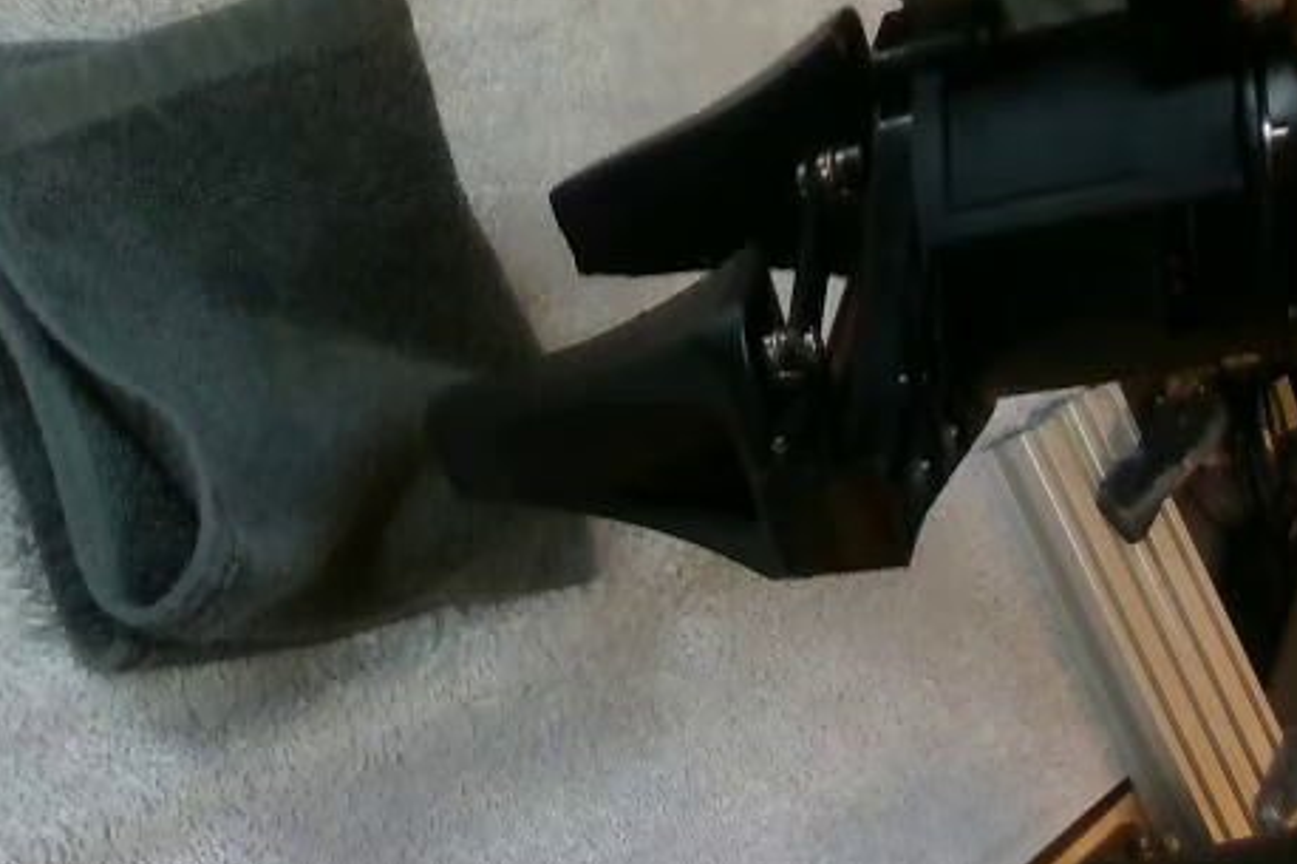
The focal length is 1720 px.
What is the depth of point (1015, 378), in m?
0.284
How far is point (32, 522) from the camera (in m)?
0.371
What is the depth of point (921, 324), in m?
0.266
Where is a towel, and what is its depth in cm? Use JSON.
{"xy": [205, 236], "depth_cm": 39.1}
